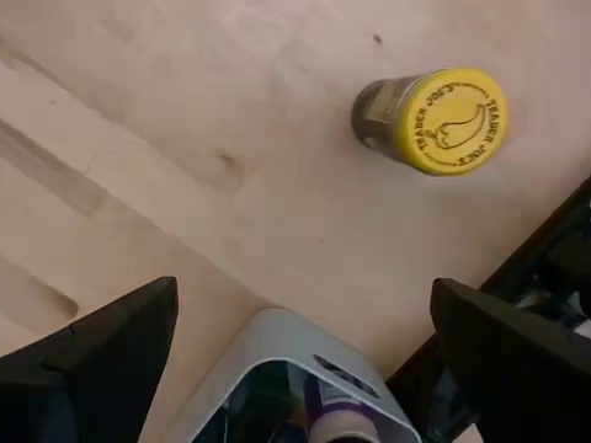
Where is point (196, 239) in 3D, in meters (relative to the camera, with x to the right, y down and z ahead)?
(-0.076, 0.014, 0.299)

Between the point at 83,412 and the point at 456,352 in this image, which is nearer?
the point at 83,412

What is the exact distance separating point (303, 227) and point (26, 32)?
0.230 meters

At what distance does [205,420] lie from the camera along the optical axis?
0.827ft

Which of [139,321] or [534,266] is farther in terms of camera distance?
[534,266]

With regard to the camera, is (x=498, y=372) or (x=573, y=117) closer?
(x=498, y=372)

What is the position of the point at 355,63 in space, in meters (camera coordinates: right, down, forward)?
(0.040, -0.108, 0.275)

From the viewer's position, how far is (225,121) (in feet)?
0.908

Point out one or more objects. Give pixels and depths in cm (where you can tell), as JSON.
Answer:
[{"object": "yellow-lidded jar", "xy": [431, 119], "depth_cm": 18.4}, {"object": "dark-jar tray", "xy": [294, 368]}]

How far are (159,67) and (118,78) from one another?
29mm

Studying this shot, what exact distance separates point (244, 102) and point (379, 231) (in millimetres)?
140

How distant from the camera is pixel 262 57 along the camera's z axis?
0.877 feet

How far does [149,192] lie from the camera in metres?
0.286

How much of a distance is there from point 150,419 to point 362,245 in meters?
0.241

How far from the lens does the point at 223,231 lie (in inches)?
11.80

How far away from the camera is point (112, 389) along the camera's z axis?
6.9cm

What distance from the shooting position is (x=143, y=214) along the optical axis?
0.951 ft

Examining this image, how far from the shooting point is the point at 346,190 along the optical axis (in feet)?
0.984
